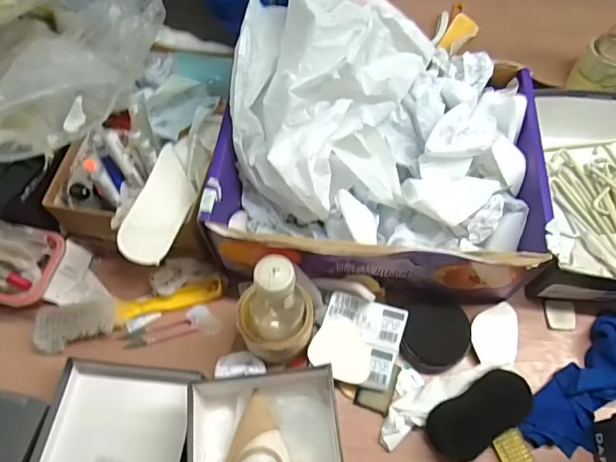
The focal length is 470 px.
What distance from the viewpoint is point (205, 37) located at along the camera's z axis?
71.5 centimetres

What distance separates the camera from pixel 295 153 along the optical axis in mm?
563

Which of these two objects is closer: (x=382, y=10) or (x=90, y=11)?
(x=382, y=10)

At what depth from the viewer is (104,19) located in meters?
0.62

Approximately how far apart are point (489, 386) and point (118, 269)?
50.8 centimetres

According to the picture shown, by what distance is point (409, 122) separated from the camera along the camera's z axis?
0.63 meters

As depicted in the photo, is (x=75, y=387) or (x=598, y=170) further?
(x=598, y=170)

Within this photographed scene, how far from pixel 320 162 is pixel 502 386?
34.8 centimetres

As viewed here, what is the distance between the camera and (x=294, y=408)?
55.2 cm

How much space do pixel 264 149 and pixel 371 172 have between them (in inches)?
5.40

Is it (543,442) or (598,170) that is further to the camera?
(598,170)

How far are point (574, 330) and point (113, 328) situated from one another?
60.8cm

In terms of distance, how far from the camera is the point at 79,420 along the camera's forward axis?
1.853 ft

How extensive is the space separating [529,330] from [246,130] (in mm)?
453

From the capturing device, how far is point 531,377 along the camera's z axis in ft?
1.91

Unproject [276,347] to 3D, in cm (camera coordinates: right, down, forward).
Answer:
(-3.6, 13.4, 53.8)

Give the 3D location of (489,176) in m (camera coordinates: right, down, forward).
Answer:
(0.238, -0.071, 0.601)

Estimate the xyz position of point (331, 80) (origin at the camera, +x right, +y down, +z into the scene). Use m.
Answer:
(0.027, -0.169, 0.526)

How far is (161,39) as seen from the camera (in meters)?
0.69

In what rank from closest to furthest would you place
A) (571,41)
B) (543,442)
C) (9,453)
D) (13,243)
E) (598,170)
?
1. (9,453)
2. (543,442)
3. (13,243)
4. (598,170)
5. (571,41)

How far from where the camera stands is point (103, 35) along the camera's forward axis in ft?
2.08

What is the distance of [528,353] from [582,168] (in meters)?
0.32

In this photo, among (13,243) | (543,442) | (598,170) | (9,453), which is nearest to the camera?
(9,453)
